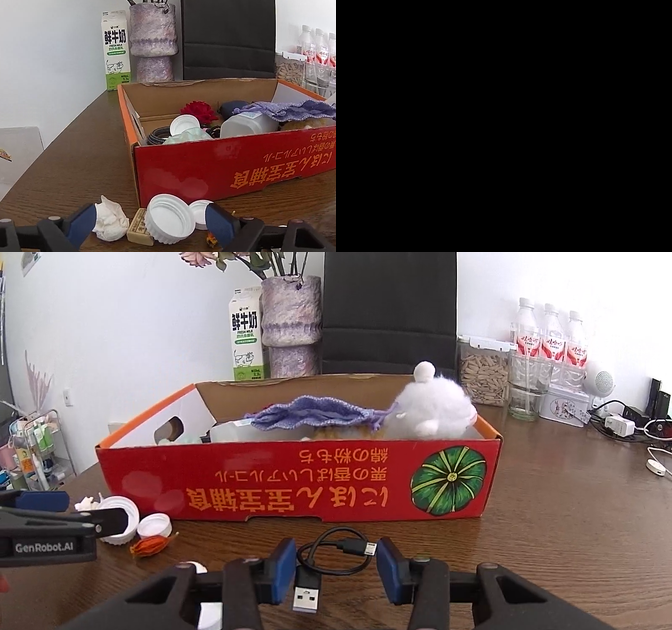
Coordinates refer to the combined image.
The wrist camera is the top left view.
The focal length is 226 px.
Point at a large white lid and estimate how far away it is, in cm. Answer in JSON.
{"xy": [171, 222], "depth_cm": 16.3}
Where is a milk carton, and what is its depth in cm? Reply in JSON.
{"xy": [115, 51], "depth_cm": 57.5}
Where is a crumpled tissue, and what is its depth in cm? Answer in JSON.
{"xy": [110, 221], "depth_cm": 17.4}
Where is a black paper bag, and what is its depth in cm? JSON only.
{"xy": [228, 28], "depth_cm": 50.0}
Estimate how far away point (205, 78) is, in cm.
56.9
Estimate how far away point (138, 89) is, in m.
0.369
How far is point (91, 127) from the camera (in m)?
0.389
